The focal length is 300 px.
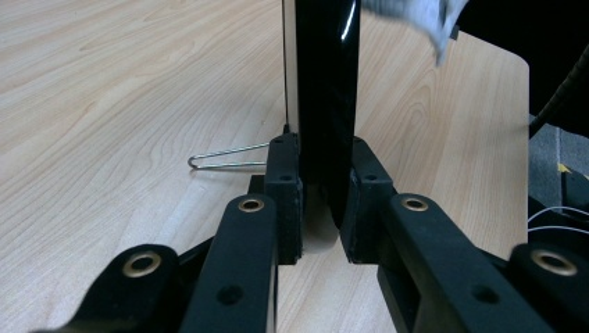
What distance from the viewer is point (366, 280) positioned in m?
0.196

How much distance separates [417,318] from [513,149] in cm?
31.8

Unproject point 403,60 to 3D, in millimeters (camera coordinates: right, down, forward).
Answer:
(133, -130, 368)

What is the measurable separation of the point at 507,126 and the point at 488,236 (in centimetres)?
15.7

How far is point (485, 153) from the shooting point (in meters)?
0.293

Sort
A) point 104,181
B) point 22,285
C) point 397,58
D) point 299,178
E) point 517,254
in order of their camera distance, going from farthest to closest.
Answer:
point 397,58, point 104,181, point 22,285, point 299,178, point 517,254

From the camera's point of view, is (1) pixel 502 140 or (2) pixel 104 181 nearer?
(2) pixel 104 181

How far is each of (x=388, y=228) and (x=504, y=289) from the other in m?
0.029

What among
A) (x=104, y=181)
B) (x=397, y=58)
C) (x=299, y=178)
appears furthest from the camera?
(x=397, y=58)

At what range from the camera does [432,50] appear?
39.5 centimetres

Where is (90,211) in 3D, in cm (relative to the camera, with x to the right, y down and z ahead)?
(-13.0, 2.9, 19.1)

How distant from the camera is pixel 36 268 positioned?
0.167m

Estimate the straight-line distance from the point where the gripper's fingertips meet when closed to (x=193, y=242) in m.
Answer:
0.120

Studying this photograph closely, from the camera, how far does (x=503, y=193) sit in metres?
0.266

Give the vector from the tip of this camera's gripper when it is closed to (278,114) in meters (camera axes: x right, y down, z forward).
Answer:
(-0.019, -0.043, 0.165)

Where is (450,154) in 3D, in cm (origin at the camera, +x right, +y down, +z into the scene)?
(14.7, -1.1, 28.3)

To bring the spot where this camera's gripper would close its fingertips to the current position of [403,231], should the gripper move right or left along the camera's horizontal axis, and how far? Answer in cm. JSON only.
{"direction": "right", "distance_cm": 2.0}

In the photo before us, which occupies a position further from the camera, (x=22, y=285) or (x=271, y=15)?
(x=271, y=15)

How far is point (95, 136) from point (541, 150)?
167.9cm

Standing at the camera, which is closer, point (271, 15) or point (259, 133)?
point (259, 133)

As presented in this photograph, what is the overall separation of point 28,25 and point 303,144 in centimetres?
34.6

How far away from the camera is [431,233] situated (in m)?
0.066

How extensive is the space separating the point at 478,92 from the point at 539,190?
1.145 metres

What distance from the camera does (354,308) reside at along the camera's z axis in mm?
185

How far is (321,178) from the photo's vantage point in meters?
0.088

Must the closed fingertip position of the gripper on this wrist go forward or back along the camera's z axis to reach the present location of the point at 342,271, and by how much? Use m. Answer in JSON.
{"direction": "forward", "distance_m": 0.090}

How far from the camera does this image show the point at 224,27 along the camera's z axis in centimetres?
34.0
